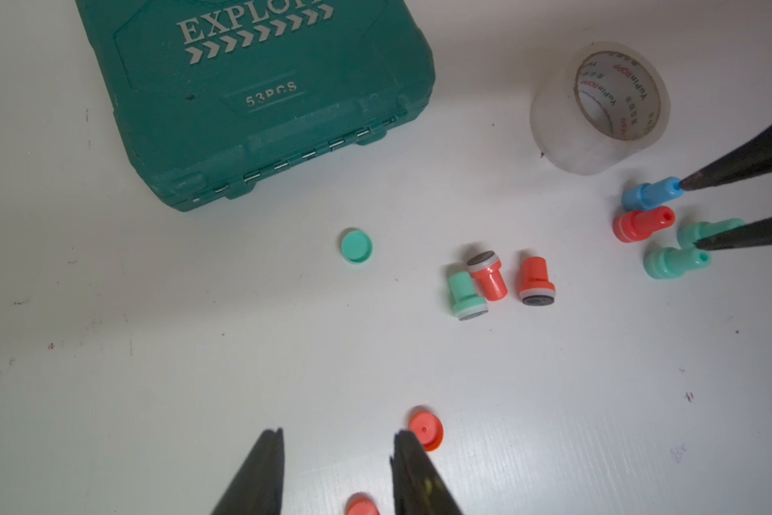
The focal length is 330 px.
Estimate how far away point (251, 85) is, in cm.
24.5
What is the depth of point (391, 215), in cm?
29.3
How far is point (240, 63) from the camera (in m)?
0.248
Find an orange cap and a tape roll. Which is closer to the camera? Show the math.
Orange cap: pixel (424, 423), depth: about 26.1 cm
Tape roll: pixel (601, 104), depth: about 33.1 cm
Compare the depths: 26.1 < 33.1
Closer: orange cap
